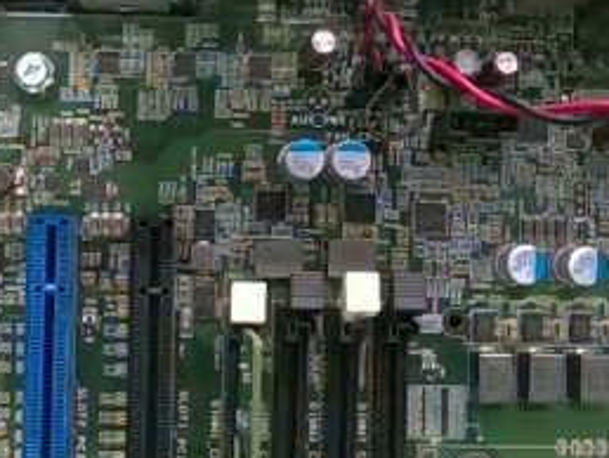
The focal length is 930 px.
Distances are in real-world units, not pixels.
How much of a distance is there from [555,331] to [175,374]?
80 mm

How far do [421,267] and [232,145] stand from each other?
47 millimetres

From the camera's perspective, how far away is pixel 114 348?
0.189 metres

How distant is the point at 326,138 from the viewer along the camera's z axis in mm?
196

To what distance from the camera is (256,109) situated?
0.194 m

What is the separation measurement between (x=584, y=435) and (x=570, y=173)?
0.055 meters

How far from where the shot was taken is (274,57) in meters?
0.195

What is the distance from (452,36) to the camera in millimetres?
199

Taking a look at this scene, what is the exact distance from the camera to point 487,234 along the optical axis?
200 millimetres

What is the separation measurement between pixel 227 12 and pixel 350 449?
0.094 m

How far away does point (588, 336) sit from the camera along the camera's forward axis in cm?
20.1

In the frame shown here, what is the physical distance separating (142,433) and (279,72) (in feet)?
0.262

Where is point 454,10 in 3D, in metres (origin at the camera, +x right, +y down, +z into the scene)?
(0.031, -0.046, 0.199)

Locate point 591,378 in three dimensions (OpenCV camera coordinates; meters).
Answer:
(0.058, 0.031, 0.197)

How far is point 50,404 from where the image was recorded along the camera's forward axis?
0.182 metres

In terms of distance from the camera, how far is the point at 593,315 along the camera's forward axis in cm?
20.2

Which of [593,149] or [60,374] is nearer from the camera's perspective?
[60,374]

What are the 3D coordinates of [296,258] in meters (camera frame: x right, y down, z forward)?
(-0.002, 0.006, 0.192)

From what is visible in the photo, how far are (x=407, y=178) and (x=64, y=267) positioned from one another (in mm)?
73
